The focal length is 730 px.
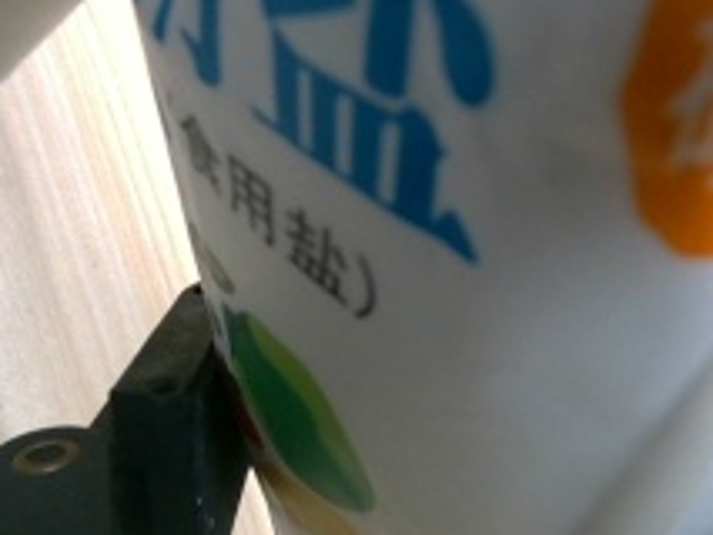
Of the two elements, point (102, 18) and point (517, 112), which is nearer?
point (517, 112)

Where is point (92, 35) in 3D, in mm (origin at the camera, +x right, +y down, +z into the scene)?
(-82, -72, 228)

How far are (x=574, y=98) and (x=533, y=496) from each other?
3.4cm

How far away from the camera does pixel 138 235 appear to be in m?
0.216

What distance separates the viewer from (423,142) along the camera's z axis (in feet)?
0.143

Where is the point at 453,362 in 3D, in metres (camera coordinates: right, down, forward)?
(0.007, 0.007, 0.053)

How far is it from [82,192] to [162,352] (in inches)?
5.42

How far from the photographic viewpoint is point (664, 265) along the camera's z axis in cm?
4.4

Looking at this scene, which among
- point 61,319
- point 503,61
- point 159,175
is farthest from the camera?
point 159,175

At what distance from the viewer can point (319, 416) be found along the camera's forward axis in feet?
0.211

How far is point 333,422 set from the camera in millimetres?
64

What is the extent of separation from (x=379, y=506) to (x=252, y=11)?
45 mm

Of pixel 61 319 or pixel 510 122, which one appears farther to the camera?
pixel 61 319

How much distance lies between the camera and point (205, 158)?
0.056m

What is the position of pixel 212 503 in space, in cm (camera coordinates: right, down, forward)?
(-1.5, 2.5, 7.8)

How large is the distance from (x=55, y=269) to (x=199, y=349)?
0.405 ft

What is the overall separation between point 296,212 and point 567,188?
0.019 meters

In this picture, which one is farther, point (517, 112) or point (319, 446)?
point (319, 446)

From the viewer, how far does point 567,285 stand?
4.6 cm

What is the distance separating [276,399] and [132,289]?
5.91 inches

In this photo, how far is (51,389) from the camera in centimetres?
17.8

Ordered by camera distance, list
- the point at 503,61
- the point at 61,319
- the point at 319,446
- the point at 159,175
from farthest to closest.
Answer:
the point at 159,175
the point at 61,319
the point at 319,446
the point at 503,61

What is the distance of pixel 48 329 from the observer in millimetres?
183
